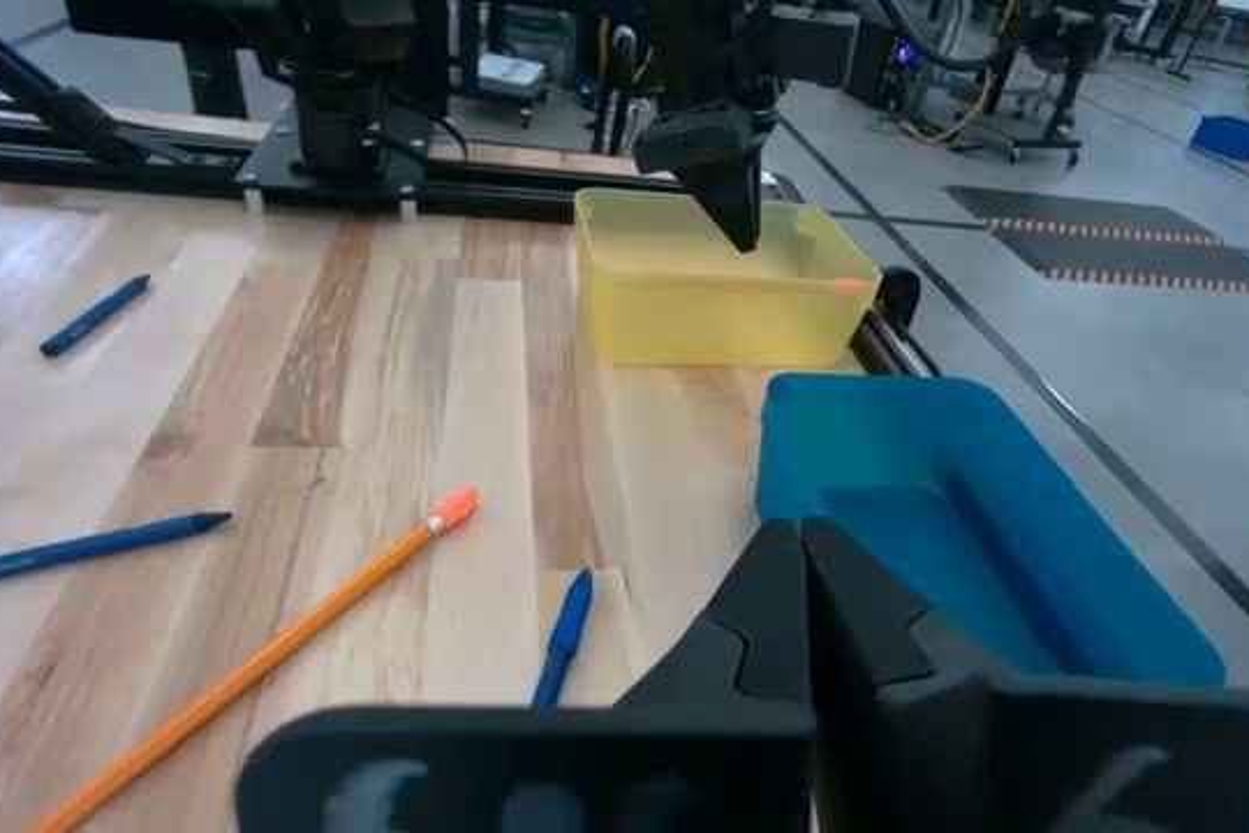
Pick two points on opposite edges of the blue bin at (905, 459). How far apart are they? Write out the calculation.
Real size ≈ 20.2 cm
Edges: (768, 390), (1215, 653)
Apparent size = √((1215 - 768)² + (653 - 390)²) = 519 px
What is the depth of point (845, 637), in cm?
7.2
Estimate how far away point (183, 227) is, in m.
0.509
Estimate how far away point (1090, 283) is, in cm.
303.7
